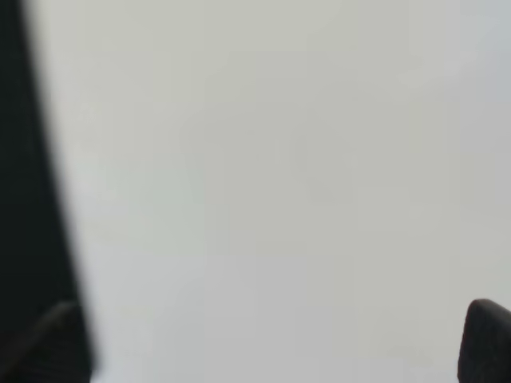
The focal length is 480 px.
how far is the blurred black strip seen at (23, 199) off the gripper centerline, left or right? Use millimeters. 125 millimeters to the left
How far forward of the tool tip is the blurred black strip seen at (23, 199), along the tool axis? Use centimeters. ~14.8 centimeters
